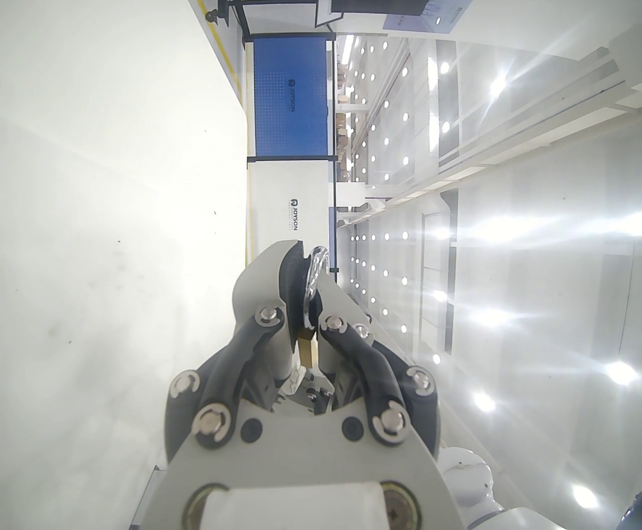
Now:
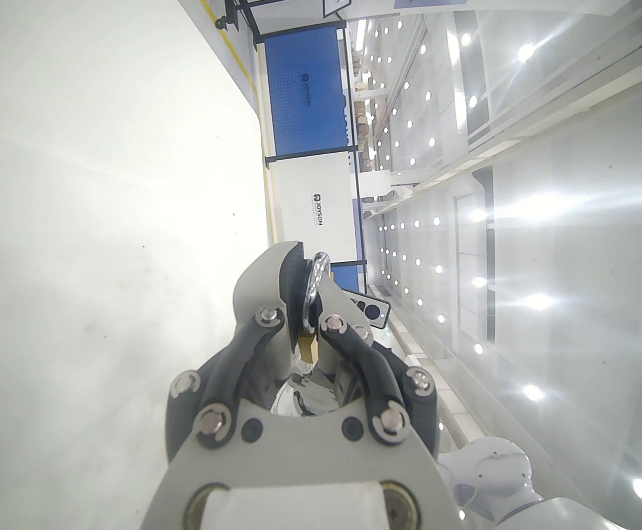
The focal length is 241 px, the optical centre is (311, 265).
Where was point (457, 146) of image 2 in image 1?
[428, 167]
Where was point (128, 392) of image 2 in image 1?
[91, 403]
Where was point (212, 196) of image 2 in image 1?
[194, 193]
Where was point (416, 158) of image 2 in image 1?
[390, 174]
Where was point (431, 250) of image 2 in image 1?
[398, 262]
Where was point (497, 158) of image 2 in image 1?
[464, 182]
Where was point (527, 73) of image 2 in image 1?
[497, 106]
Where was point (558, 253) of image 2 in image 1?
[512, 273]
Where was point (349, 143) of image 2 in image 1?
[329, 153]
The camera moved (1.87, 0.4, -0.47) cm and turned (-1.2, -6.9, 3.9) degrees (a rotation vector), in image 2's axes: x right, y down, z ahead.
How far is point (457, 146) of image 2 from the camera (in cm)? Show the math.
Match in image 1: (428, 167)
Lens distortion: small
With the camera's turn undone = (428, 167) rotated by (1.2, 6.9, -3.9) degrees = (460, 145)
Disparity in x = 460 − 457 = 3 px, too small to triangulate
Estimated depth ≈ 447.3 cm
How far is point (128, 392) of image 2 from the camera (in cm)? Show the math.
Match in image 1: (91, 403)
Lens distortion: too large to triangulate
Estimated depth ≈ 20.5 cm
